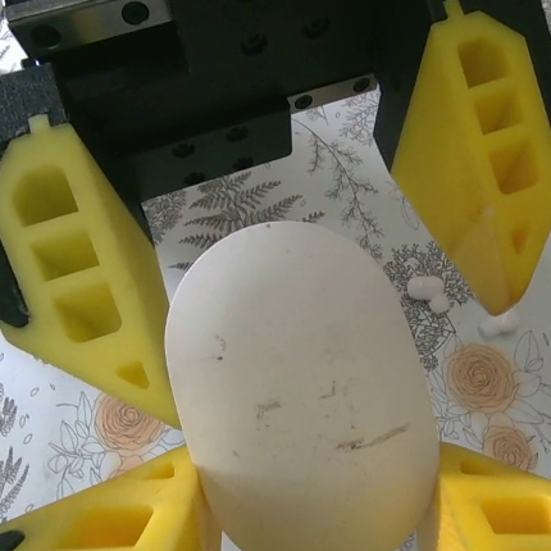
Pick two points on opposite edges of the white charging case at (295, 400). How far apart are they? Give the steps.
Actual size ≈ 4.0 cm
Edges: (186, 439), (418, 358)
Size in pixels = √((418 - 186)² + (439 - 358)²) = 246 px
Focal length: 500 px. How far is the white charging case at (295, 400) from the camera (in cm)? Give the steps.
Depth = focal length × actual size / size in pixels = 500 × 4.0 / 246 = 8.1 cm
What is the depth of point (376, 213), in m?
0.33
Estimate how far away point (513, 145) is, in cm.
10.5
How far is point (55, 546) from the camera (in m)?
0.06
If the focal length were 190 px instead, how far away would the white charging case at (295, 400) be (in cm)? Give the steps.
Depth = focal length × actual size / size in pixels = 190 × 4.0 / 246 = 3.1 cm
